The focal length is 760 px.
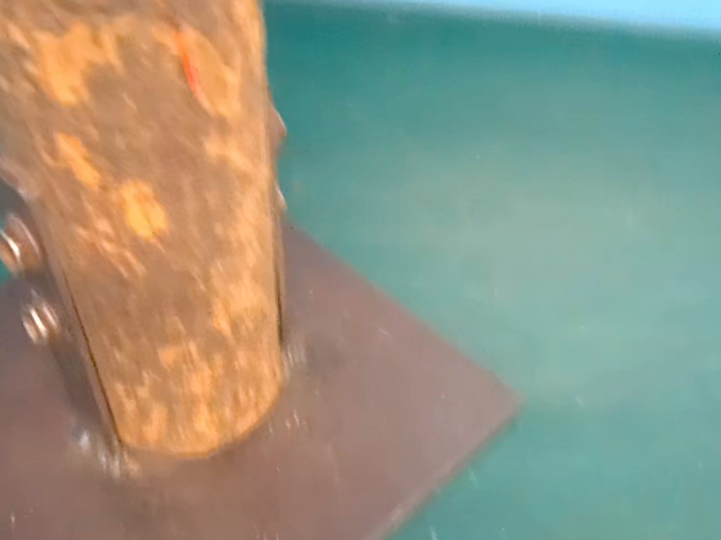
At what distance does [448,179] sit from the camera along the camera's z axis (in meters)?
0.29

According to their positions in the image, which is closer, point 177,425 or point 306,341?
point 177,425

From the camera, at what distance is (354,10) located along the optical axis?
367 mm

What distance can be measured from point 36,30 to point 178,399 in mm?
83

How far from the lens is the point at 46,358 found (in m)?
0.22

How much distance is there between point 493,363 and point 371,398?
0.04 meters

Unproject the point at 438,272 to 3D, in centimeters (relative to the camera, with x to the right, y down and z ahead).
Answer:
(2.6, 0.3, 25.5)

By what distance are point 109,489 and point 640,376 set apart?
0.16m

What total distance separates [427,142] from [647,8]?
16.7 centimetres

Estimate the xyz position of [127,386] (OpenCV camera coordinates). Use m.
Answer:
(-0.055, 0.027, 0.178)

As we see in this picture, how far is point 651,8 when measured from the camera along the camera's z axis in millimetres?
399

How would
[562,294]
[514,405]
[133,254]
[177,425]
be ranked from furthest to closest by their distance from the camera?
[562,294] → [514,405] → [177,425] → [133,254]

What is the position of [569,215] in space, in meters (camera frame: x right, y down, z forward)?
(0.075, -0.016, 0.279)

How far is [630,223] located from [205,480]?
175 millimetres

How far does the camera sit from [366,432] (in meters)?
0.21

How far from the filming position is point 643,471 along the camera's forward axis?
0.668 feet

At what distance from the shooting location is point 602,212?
281mm

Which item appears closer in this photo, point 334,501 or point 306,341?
point 334,501

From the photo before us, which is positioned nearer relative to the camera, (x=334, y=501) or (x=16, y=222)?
(x=16, y=222)

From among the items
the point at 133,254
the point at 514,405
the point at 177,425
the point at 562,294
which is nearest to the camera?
the point at 133,254

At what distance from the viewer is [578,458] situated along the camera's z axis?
0.21 meters

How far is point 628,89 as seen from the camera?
0.34m

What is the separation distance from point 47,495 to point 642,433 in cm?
16.4
